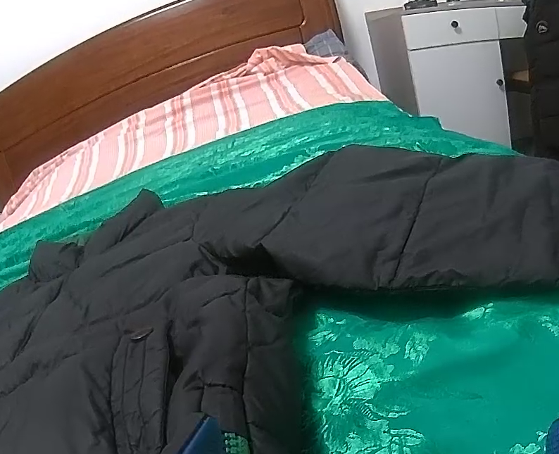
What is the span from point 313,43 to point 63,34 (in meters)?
1.266

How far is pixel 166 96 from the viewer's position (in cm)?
189.2

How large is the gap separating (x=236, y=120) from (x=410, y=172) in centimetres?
127.1

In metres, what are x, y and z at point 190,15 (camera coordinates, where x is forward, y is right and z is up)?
(1.842, -0.461, 0.990)

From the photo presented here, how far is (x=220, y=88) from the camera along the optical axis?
5.822 ft

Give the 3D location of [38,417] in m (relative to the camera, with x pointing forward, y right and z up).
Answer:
(0.203, -0.145, -0.097)

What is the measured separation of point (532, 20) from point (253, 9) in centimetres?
120.0

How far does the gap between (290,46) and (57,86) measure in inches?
45.03

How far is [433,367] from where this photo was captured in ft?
0.622

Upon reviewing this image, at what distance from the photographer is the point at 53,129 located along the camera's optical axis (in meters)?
1.904

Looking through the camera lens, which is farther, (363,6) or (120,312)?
(363,6)

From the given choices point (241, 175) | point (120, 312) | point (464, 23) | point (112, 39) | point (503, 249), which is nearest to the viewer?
point (503, 249)

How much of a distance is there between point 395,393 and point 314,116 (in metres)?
0.968

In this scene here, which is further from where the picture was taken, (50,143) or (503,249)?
(50,143)

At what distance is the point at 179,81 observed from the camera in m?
1.882

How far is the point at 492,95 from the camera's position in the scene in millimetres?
1687

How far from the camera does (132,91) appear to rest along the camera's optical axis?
1.883 metres

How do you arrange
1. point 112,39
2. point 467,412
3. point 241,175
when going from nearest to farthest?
point 467,412
point 241,175
point 112,39

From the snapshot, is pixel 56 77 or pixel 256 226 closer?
pixel 256 226

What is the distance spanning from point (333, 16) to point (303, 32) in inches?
6.47

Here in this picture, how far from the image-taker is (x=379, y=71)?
203.0cm

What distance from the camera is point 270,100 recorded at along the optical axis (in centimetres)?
160.3

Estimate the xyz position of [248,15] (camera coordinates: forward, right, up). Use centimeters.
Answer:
(185.1, -19.2, 98.5)
